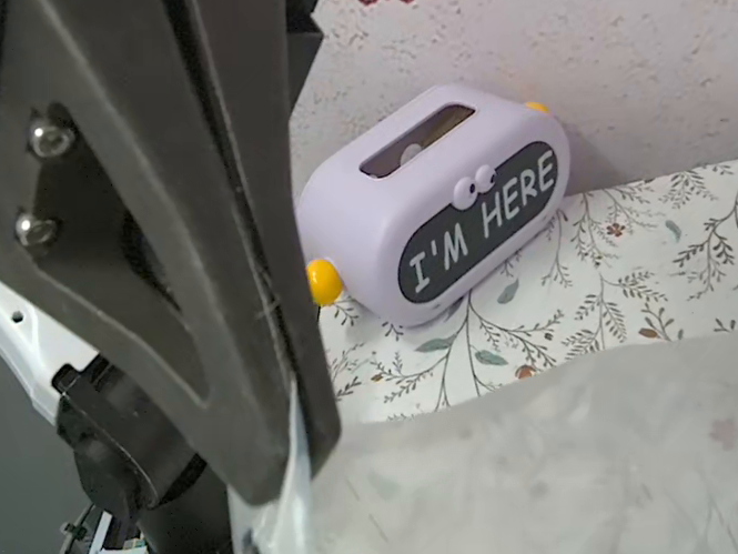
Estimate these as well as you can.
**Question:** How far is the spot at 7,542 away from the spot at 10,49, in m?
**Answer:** 0.50 meters

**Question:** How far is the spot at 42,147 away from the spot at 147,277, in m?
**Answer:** 0.03 meters

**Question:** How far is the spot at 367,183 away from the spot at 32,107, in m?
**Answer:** 0.42 meters

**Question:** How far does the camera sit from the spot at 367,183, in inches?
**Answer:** 21 inches

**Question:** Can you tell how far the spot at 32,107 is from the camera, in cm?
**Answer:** 12 centimeters

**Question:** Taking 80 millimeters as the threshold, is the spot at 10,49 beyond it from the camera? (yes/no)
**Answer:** yes

